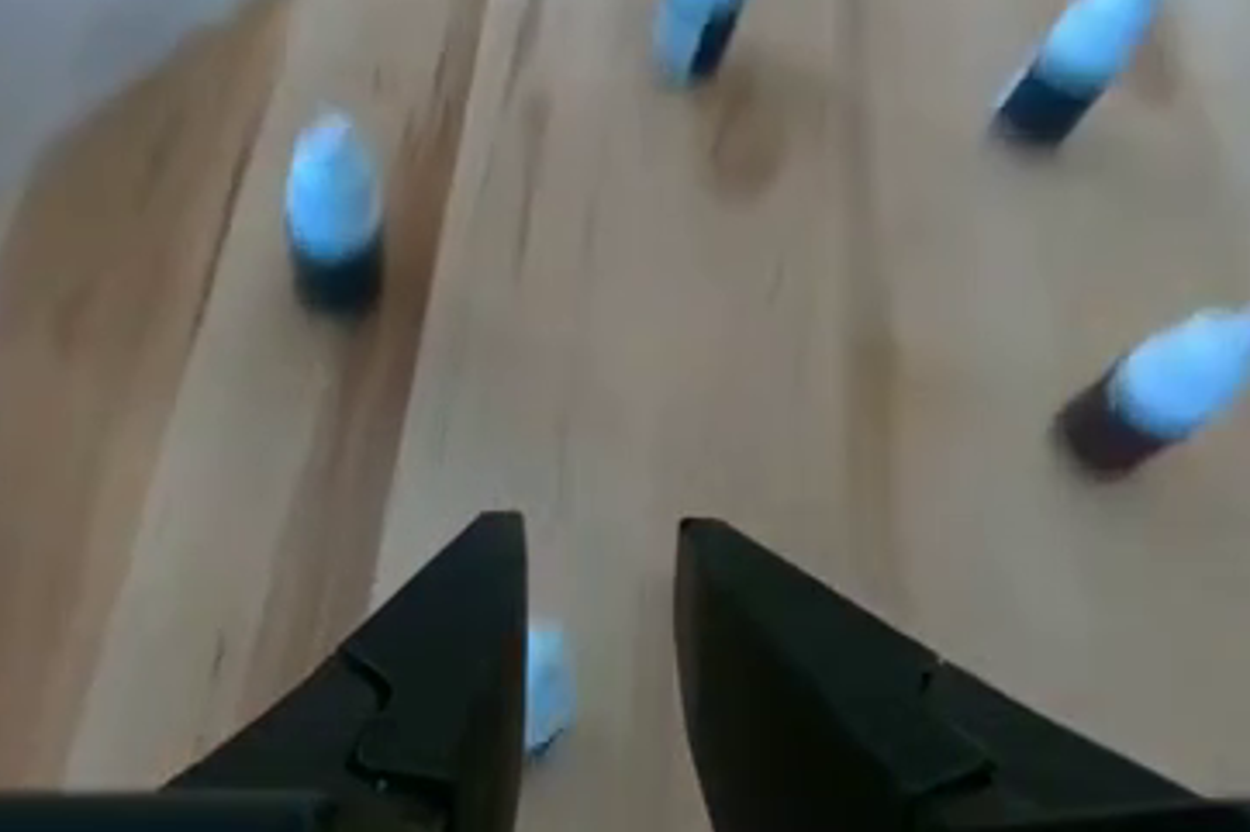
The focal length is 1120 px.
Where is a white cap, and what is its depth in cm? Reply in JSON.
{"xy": [1186, 371], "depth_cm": 20.3}
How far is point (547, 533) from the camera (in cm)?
21.6
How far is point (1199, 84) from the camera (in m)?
0.29
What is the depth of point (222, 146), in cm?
24.9
